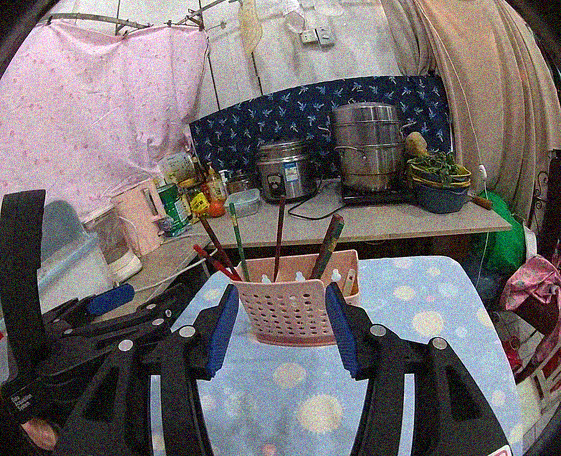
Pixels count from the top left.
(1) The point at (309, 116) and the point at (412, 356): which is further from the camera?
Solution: the point at (309, 116)
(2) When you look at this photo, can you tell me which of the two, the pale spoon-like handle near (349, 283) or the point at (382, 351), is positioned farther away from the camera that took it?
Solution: the pale spoon-like handle near (349, 283)
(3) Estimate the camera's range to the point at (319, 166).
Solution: roughly 111.2 centimetres
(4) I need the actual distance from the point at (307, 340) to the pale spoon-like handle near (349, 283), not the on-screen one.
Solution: roughly 12.1 centimetres
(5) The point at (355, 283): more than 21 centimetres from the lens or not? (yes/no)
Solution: yes
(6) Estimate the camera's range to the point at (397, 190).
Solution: roughly 70.4 centimetres
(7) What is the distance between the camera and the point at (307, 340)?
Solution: roughly 33.5 centimetres
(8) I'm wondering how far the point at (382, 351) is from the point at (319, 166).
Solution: roughly 113.8 centimetres
